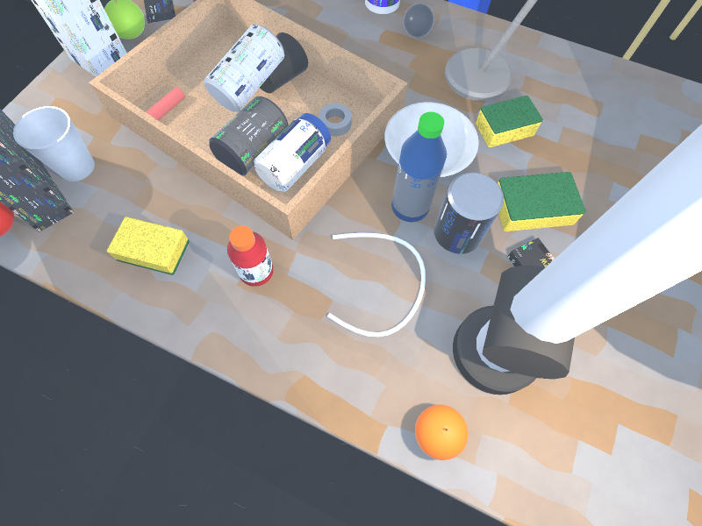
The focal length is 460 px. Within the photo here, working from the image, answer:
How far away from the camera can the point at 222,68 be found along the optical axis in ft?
2.214

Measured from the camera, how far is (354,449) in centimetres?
138.6

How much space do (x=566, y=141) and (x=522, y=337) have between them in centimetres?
47.2

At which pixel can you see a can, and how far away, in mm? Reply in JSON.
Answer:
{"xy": [247, 134], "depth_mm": 683}

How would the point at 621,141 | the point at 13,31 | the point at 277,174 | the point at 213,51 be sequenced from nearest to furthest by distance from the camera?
the point at 277,174 < the point at 621,141 < the point at 213,51 < the point at 13,31

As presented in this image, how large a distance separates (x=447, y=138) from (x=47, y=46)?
2.133 m

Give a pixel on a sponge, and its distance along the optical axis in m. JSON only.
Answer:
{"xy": [508, 121], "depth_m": 0.742}

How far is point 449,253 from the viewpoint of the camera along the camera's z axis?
0.688m

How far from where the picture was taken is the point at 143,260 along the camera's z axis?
2.101 ft

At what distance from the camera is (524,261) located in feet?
2.168

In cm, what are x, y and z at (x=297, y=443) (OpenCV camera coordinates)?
(-16.4, 54.7, 139.1)

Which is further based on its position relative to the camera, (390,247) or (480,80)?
(480,80)

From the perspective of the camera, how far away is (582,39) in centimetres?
212.6

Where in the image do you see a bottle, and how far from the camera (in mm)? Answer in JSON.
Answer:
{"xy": [249, 256], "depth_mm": 587}

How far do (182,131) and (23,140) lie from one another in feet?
0.731

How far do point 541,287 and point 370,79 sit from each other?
1.628 ft

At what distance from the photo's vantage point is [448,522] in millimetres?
1311

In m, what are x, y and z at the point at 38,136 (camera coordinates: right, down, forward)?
(-0.470, -0.191, 0.690)

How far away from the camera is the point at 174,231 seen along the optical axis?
2.161 ft

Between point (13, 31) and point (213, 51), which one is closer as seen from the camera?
point (213, 51)
